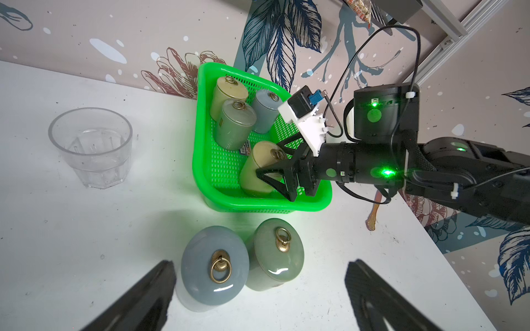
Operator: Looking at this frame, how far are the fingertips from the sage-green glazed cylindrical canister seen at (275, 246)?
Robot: 16.4 cm in a straight line.
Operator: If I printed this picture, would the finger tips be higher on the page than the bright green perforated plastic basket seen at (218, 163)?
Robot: No.
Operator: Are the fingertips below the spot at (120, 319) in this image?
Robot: No.
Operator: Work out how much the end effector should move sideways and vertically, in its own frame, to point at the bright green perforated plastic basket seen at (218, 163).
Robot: Shift 9.5 cm left and 9.9 cm down.
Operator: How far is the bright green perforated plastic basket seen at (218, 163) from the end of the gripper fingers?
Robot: Something like 33.0 cm.
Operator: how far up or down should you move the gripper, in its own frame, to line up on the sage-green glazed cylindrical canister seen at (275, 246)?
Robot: Shift 11.9 cm down.
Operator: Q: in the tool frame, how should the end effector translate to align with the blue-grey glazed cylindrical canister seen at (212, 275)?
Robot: Jog 5.2 cm left and 10.2 cm down.
